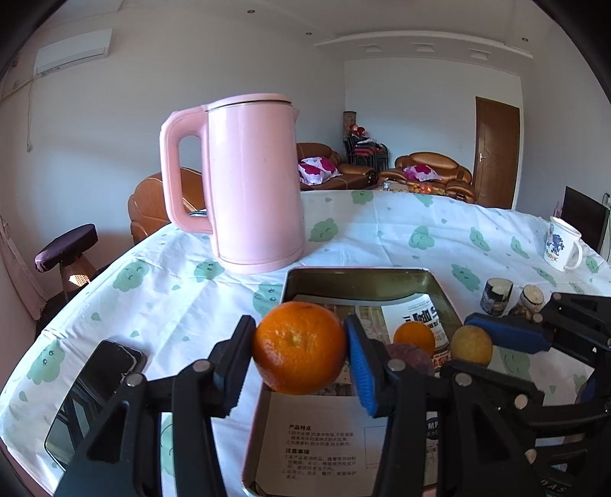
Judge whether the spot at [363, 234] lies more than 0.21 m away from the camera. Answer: Yep.
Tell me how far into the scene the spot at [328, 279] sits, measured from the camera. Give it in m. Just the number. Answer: 0.24
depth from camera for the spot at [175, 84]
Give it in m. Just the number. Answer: 1.62
